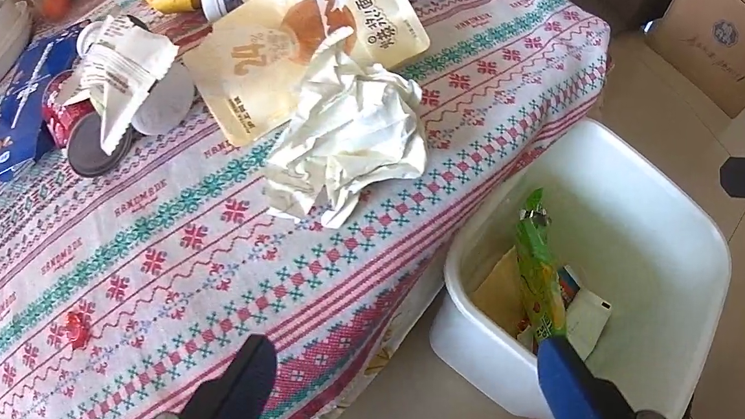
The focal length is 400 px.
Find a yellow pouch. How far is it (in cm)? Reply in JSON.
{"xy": [255, 56], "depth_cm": 22.7}
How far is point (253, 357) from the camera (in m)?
0.094
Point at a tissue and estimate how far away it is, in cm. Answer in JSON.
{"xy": [352, 135], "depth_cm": 19.3}
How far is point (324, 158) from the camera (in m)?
0.197
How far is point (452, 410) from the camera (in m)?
0.459
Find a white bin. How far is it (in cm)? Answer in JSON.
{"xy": [636, 240], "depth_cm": 37.0}
